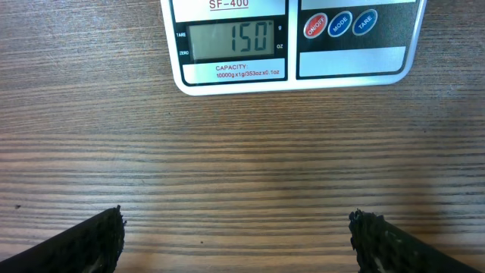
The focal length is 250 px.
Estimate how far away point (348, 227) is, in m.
0.21
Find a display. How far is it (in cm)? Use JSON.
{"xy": [243, 39], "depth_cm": 14.9}
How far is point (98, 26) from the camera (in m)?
0.17
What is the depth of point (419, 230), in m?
0.21
